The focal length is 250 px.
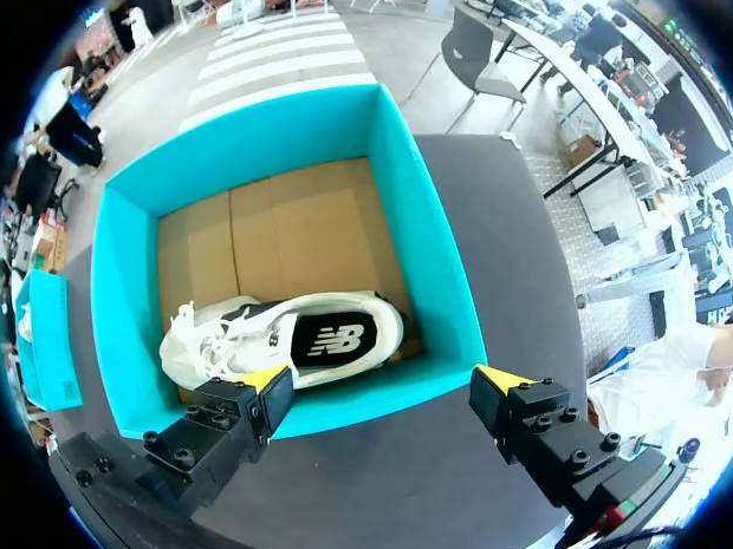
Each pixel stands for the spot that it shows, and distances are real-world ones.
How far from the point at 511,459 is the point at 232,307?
0.275 metres

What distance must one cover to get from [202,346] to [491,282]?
36.8 cm

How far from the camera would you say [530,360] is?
308 mm

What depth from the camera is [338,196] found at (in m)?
0.324

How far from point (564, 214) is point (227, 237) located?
74.60 inches

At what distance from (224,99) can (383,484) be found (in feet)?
7.159

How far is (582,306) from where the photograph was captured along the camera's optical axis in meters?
1.096

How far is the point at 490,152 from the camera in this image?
37.8cm

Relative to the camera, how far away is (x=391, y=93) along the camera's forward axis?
137.2 cm

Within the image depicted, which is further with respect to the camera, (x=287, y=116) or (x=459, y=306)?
(x=287, y=116)

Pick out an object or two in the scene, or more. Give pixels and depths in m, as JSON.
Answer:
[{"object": "white shoe", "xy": [284, 340], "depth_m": 0.178}]

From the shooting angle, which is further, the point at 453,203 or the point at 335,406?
the point at 453,203

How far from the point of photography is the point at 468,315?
173 mm

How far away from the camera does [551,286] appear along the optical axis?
0.338 m

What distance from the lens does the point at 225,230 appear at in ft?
0.989

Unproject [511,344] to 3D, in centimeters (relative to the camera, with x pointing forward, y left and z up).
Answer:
(31.1, -21.1, -10.3)

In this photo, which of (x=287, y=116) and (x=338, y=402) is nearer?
(x=338, y=402)

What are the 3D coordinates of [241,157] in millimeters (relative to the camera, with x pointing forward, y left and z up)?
(260, 159, 146)
